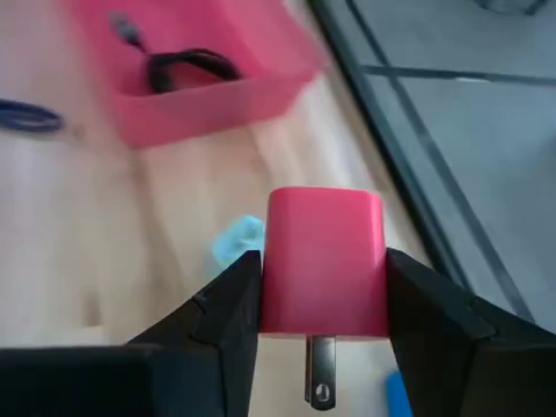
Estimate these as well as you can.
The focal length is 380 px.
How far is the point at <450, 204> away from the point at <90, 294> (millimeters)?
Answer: About 1631 mm apart.
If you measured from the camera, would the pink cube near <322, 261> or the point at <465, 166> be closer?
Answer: The pink cube near <322, 261>.
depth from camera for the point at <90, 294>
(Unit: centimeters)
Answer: Estimated at 24.8 cm.
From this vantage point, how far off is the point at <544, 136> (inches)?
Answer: 82.2 in, roughly.
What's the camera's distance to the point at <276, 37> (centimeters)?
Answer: Roughly 38.1 cm.
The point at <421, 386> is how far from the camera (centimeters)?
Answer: 8.1 cm.
